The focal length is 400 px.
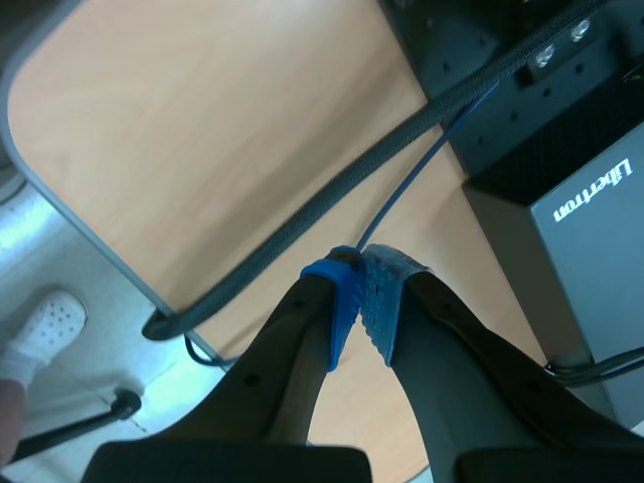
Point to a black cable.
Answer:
(332, 201)

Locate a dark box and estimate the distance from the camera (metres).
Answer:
(573, 201), 0.243 metres

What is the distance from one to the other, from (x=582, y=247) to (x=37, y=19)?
0.35 metres

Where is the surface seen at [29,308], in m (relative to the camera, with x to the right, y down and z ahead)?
(-0.686, 0.138, 0.908)

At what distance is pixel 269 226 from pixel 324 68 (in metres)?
0.11

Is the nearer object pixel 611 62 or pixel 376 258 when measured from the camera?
pixel 376 258

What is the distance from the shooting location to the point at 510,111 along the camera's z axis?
28.7 cm

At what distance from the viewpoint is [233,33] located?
23.9cm

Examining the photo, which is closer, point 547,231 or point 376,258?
point 376,258

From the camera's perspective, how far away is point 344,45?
257 millimetres

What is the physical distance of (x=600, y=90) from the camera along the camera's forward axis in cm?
29.0

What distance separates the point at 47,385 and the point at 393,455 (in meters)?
0.97

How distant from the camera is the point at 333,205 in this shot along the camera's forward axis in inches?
10.51

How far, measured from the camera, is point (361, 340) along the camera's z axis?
334 mm

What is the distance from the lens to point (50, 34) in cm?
21.8

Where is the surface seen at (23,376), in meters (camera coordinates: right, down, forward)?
(-0.647, 0.275, 0.839)

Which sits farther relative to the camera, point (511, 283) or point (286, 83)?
point (511, 283)

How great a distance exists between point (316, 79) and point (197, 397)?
1041mm

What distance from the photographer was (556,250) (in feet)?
0.83
